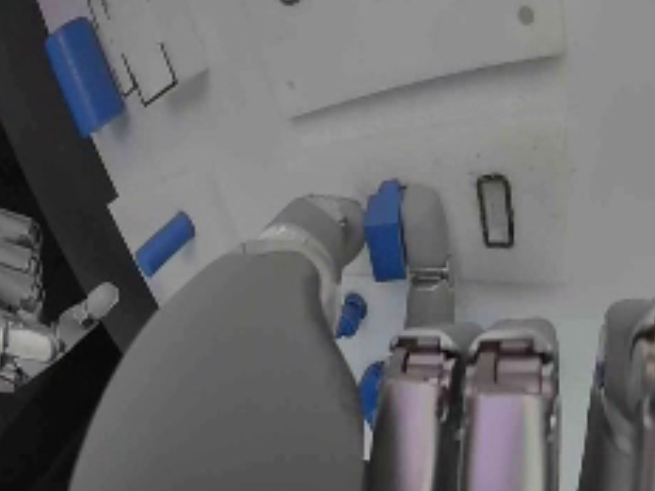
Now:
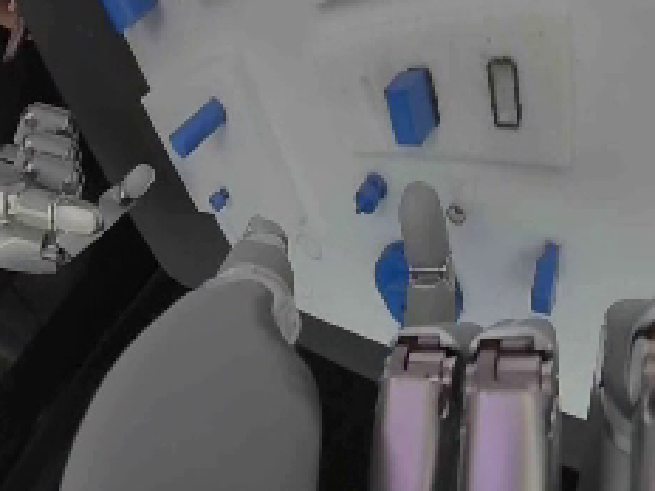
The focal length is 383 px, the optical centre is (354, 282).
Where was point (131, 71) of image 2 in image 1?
[99, 177]
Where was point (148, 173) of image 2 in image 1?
[111, 293]
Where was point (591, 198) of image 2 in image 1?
[588, 310]
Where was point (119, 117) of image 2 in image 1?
[89, 222]
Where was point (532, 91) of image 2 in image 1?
[525, 207]
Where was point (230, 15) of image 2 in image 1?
[198, 126]
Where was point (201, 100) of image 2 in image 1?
[169, 213]
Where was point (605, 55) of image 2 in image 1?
[602, 161]
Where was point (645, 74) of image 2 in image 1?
[644, 178]
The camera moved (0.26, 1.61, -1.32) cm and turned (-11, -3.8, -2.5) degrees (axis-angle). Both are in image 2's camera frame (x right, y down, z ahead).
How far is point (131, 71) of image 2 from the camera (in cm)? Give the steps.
Same point in image 1: (99, 177)
Lens distortion: too large to triangulate
Depth: about 31.8 cm
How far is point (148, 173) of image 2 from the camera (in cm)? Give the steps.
Same point in image 1: (111, 293)
Lens distortion: too large to triangulate
Depth: about 26.3 cm
